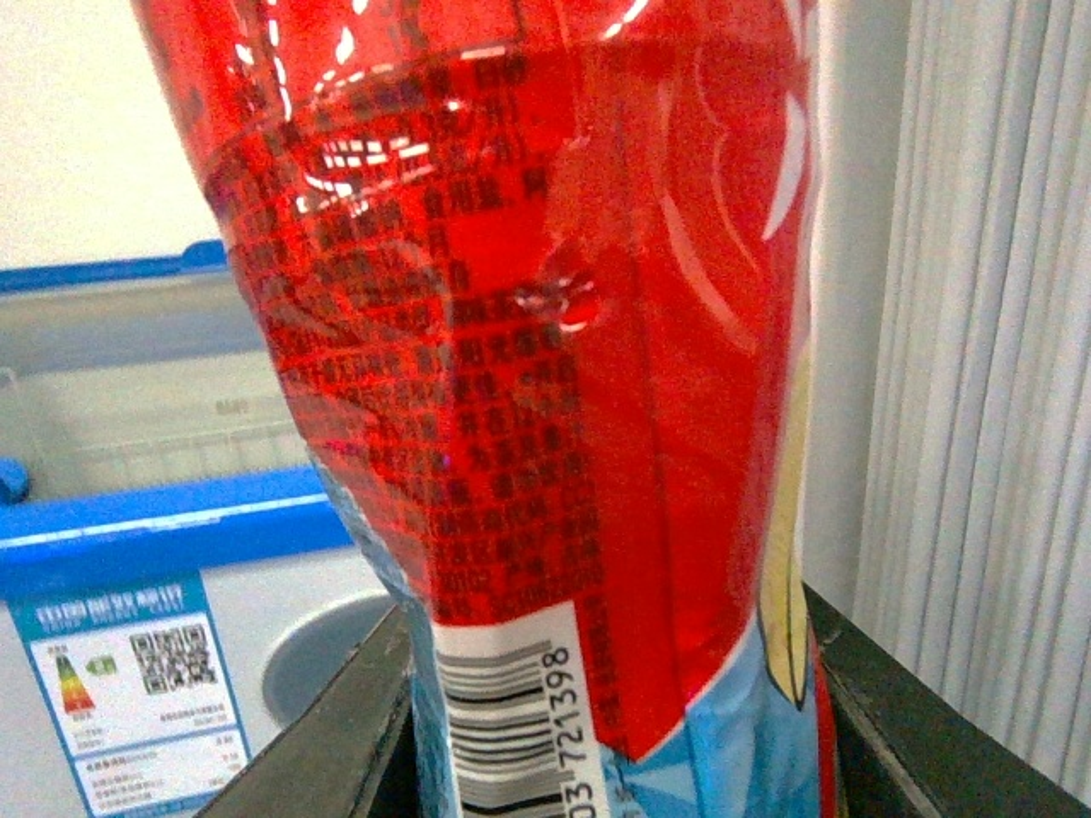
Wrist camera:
Query: How far is the barcode at (173, 656) from me, looking through this camera? Round it. Say it as you would aloud.
Result: twenty-five centimetres
Query: How about the barcode at (173, 656), does it exceed 1 centimetre across? (yes/no)
Result: yes
